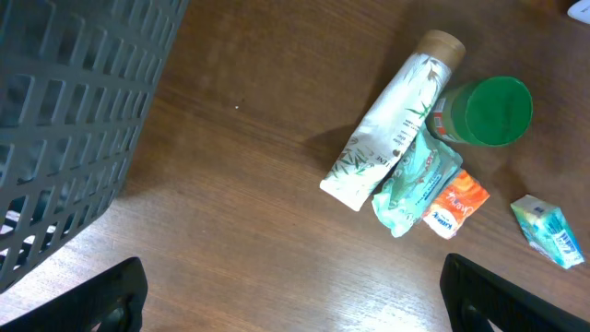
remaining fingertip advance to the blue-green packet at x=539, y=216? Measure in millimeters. 207 mm.
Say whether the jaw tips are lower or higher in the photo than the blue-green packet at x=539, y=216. Lower.
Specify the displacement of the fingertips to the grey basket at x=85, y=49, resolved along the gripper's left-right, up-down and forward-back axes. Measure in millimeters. Left: 121 mm, then up: 58 mm, then forward: 113 mm.
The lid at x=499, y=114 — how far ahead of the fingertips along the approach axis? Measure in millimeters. 203 mm.
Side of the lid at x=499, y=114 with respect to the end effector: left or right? Right.
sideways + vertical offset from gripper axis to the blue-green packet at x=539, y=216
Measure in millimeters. Right: 278 mm, then down: 126 mm.
